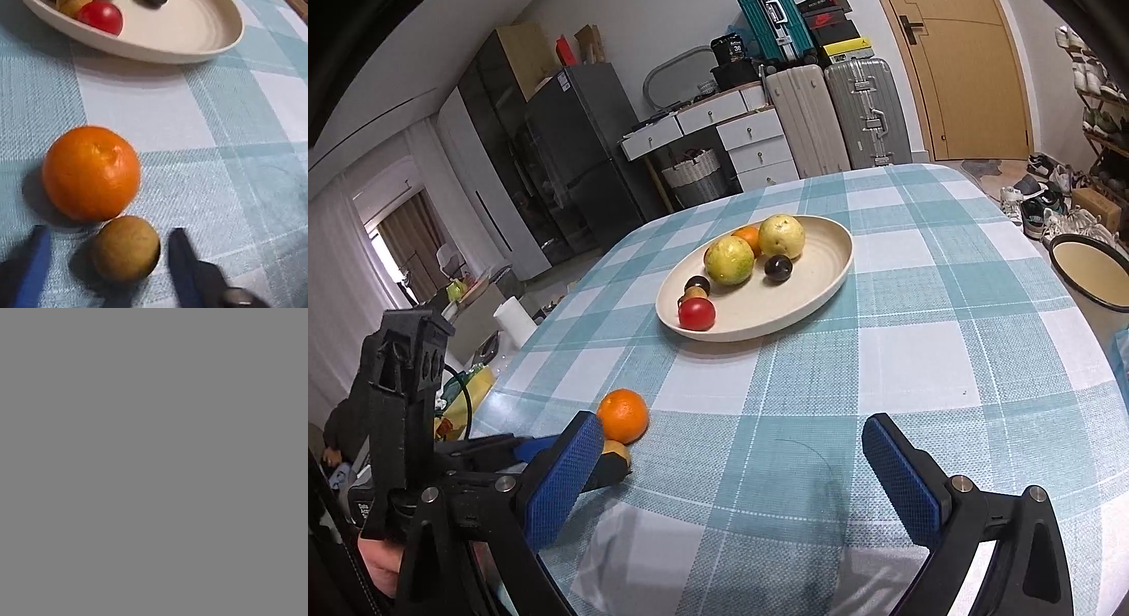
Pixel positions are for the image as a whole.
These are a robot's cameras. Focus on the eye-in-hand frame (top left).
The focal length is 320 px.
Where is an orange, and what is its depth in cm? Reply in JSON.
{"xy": [91, 171], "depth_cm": 12.1}
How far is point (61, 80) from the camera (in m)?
0.18
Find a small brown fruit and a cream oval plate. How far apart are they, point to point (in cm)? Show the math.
Small brown fruit: pixel (125, 248), depth ≈ 11.4 cm
Cream oval plate: pixel (195, 2), depth ≈ 27.7 cm
Offset across the image ≈ 19.5 cm
Depth offset = 27.7 - 11.4 = 16.3 cm
Straight-line distance = √(offset across the image² + depth offset²) = √(19.5² + 16.3²) = 25.4 cm
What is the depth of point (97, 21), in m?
0.18
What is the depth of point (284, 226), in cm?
16.9
